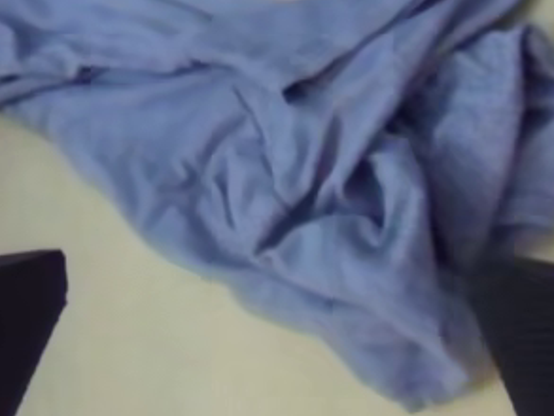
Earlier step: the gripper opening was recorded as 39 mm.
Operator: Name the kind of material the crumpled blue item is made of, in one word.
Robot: Fabric
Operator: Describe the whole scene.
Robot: A crumpled piece of blue cloth lies in loose folds across a plain, cream-colored surface. Two dark gripper fingers reach in from the lower left and lower right edges of the view.
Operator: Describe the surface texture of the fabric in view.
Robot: Wrinkled, with soft folds
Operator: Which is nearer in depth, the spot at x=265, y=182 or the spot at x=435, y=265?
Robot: It's the spot at x=435, y=265.
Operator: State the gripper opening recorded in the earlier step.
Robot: 39 mm
